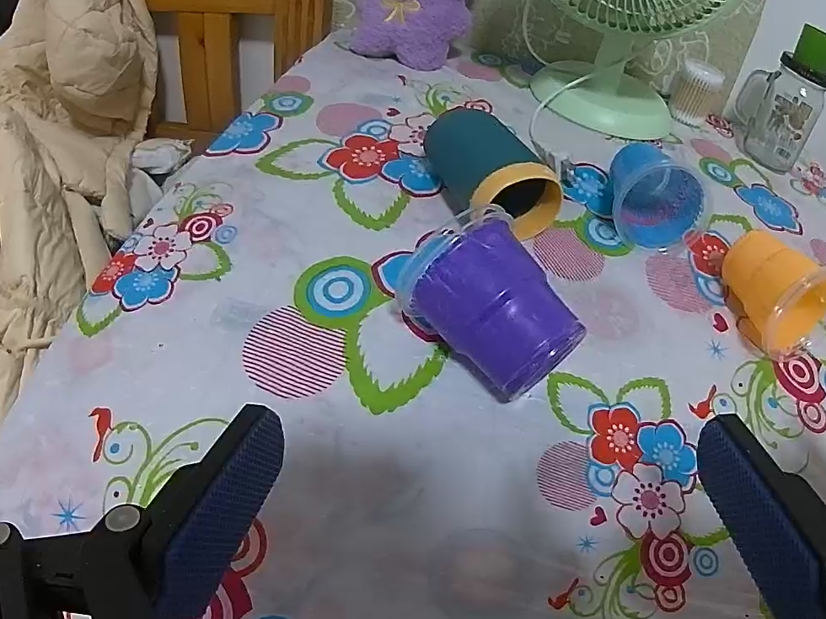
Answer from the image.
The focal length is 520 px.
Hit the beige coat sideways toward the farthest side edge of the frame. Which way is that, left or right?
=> right
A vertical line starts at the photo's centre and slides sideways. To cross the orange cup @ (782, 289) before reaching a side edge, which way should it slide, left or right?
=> right
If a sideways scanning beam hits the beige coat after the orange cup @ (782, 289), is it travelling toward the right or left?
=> left
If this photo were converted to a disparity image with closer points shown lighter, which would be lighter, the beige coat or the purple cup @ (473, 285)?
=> the purple cup
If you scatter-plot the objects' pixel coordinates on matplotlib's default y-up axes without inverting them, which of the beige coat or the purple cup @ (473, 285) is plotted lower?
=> the beige coat
